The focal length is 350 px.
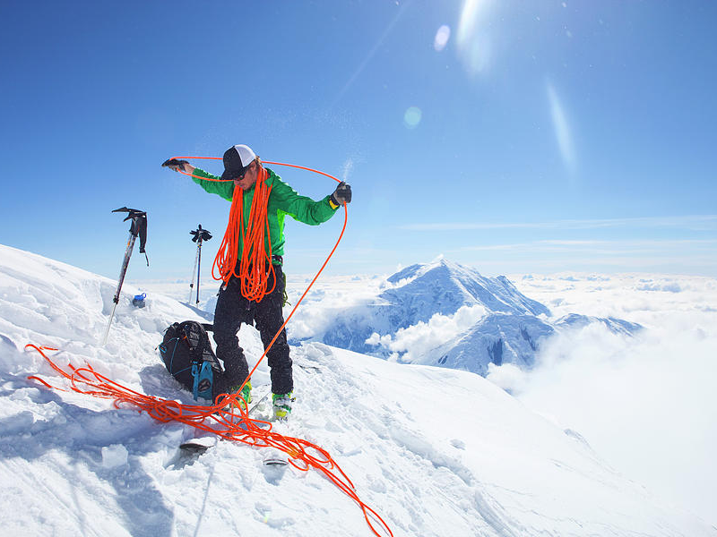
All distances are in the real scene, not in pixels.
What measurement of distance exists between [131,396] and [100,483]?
4.96 ft

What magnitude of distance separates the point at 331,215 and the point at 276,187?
2.58 feet

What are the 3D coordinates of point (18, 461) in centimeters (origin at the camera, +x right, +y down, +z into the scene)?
(-212, 120, 214)

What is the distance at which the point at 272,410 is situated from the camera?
4.29 m

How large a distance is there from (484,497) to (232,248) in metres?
4.28

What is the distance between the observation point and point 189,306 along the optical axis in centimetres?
1098

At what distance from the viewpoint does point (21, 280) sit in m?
4.96

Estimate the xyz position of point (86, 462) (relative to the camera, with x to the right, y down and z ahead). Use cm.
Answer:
(-187, 133, 237)

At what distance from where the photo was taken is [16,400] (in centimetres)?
273

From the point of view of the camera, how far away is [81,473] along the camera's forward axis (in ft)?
7.38

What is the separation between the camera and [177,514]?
2.20 metres

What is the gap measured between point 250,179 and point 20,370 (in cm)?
285

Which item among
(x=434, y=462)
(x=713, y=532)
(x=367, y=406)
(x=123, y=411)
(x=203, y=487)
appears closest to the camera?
(x=203, y=487)

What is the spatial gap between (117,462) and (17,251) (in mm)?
6768

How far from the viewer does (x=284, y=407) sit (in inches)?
164

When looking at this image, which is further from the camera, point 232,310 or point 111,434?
point 232,310

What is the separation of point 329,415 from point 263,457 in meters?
1.89

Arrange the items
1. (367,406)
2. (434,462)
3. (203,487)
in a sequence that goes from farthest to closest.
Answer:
(367,406) > (434,462) > (203,487)

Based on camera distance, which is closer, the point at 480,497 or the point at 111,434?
the point at 111,434

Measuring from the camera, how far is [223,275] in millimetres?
4040

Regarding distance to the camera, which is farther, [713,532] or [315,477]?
[713,532]

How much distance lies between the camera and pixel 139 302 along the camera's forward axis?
256 inches

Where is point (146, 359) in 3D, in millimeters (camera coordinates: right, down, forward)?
(-3082, 1318, 5027)
